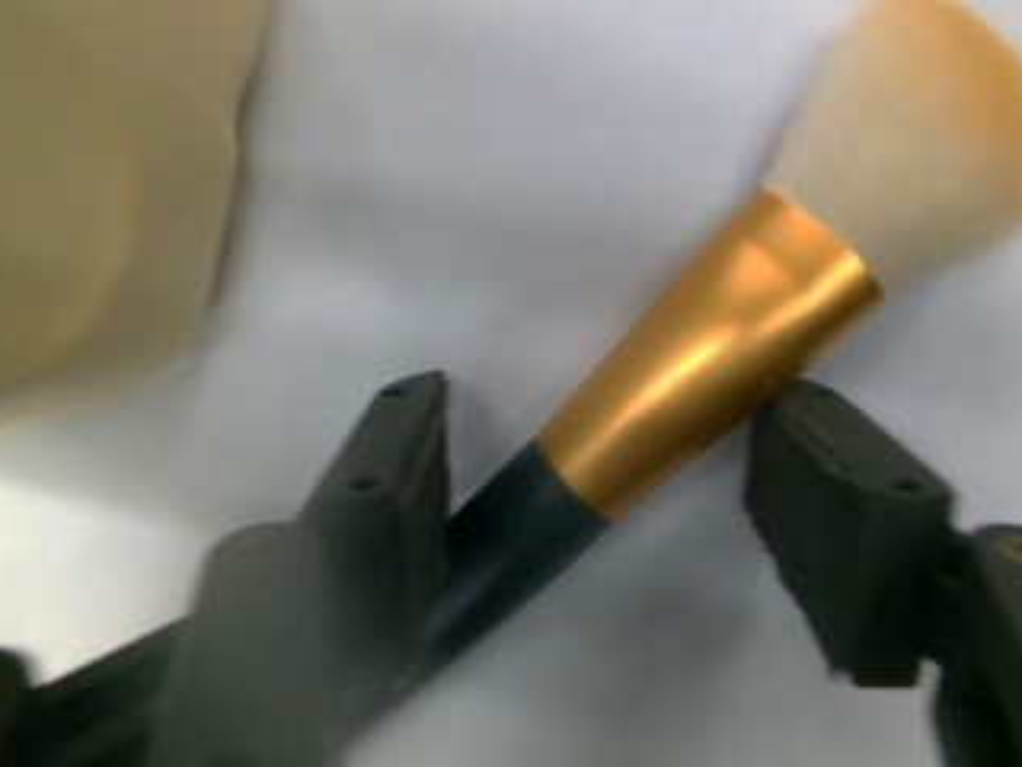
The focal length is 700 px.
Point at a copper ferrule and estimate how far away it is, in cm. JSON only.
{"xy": [777, 286], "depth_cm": 8.1}
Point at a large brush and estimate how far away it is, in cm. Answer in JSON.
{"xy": [908, 174], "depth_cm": 9.1}
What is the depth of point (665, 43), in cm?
9.9
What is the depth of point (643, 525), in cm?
10.9
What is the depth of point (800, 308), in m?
0.081
